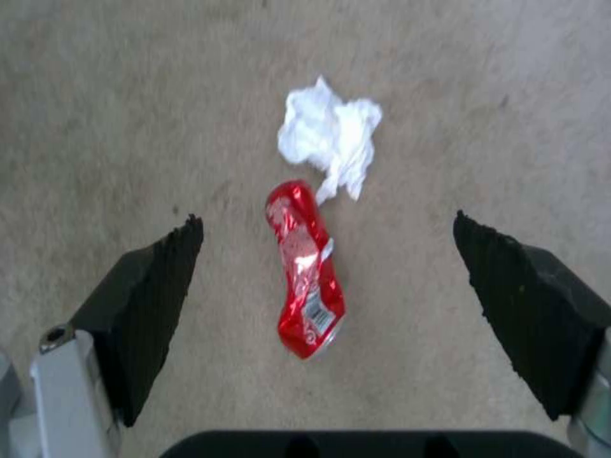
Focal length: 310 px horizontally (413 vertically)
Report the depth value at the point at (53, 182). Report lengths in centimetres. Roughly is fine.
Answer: 34 cm
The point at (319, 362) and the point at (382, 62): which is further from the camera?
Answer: the point at (382, 62)
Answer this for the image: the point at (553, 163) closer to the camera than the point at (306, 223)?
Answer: no
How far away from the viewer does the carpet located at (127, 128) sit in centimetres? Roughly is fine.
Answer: 36 cm
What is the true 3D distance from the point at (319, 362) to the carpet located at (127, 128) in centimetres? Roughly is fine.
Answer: 29 cm
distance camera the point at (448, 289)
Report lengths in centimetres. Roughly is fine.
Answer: 33 cm
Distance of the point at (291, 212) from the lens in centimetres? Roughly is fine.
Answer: 29 cm
